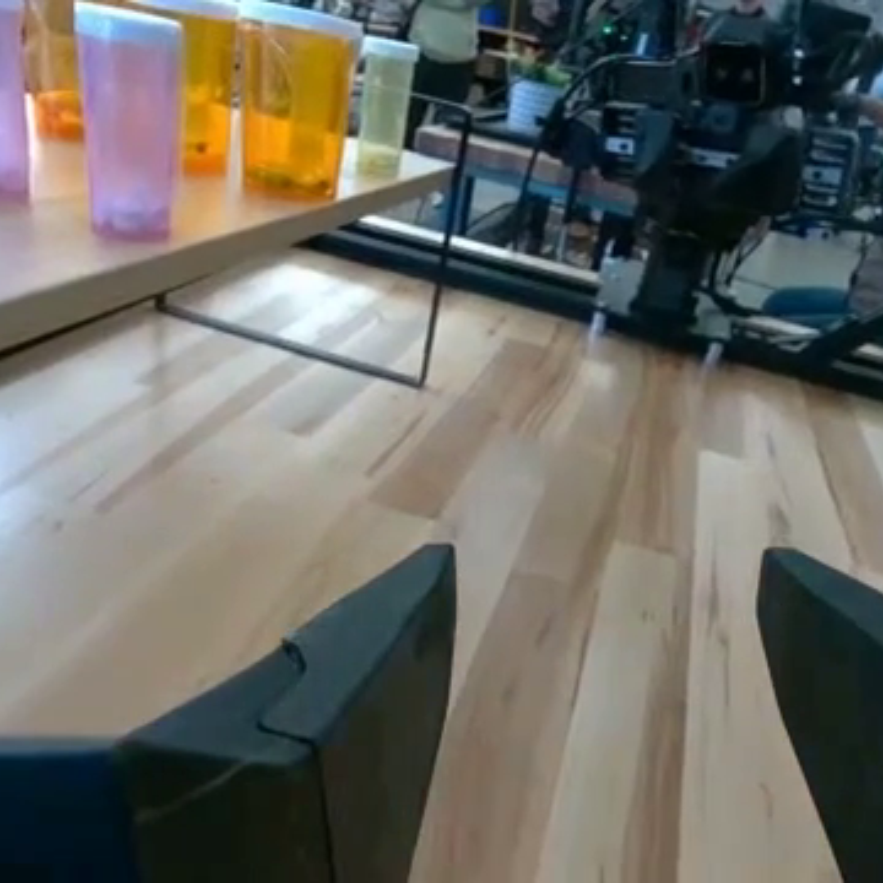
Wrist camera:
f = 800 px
<question>You're trying to reach the pink bottle at <128, 40>. Move left or right?</question>
<answer>left</answer>
<question>gripper pushed 8.6 centimetres where it points... still short of the pink bottle at <128, 40>? True or false?</question>
<answer>true</answer>
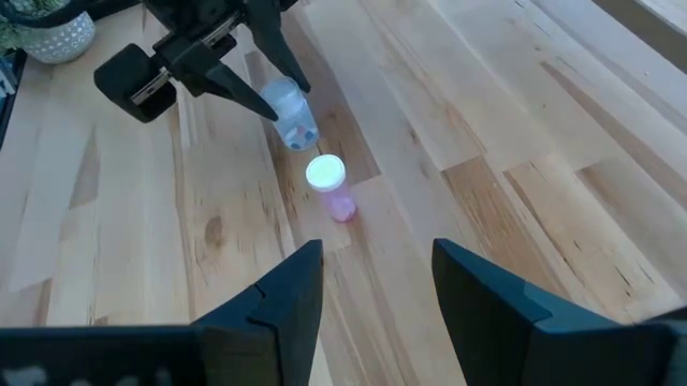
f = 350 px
<question>You're trying to reach the small pink medicine bottle at <325, 172>. Move left or right?</question>
<answer>left</answer>
<question>gripper pushed 5.6 centimetres where it points... still short of the small pink medicine bottle at <325, 172>? True or false?</question>
<answer>true</answer>
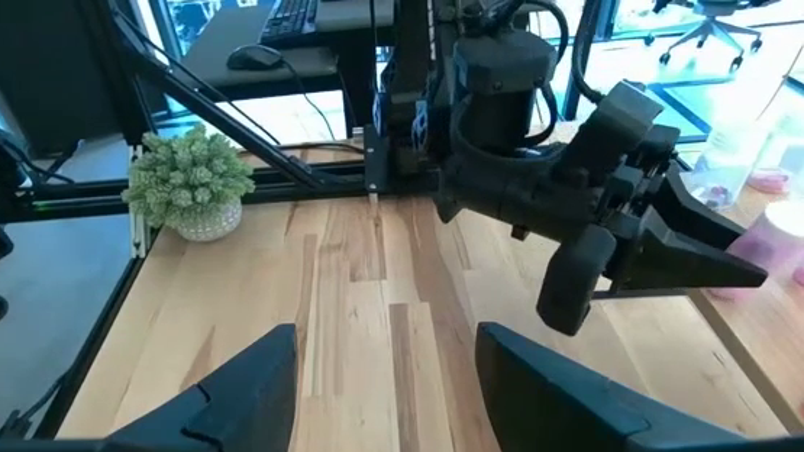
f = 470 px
<question>You're trying to reach the small bottle at <714, 181>. Move left or right?</question>
<answer>right</answer>
<question>gripper pushed 13 centimetres where it points... still short of the small bottle at <714, 181>? True or false?</question>
<answer>true</answer>
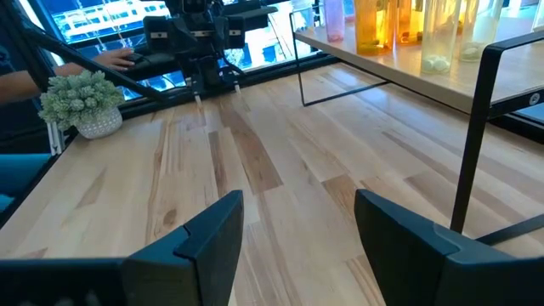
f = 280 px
<question>You're trying to reach the small bottle at <482, 16>. Move left or right?</question>
<answer>right</answer>
<question>gripper pushed 9 centimetres where it points... still short of the small bottle at <482, 16>? True or false?</question>
<answer>true</answer>
